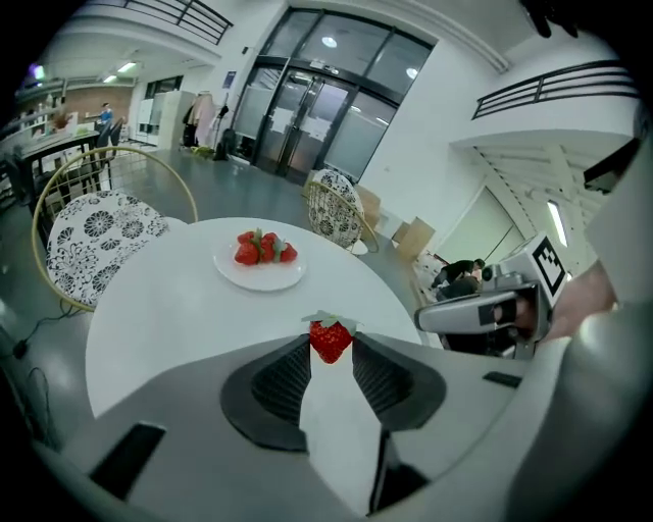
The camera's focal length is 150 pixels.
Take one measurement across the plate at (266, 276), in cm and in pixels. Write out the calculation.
True span ≈ 13.9 cm
Opposite edges: (215, 265), (306, 265)
Span in pixels = 306 − 215 = 91 px
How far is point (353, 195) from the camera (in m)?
0.576
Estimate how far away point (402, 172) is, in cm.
262.4
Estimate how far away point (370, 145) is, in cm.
271.5
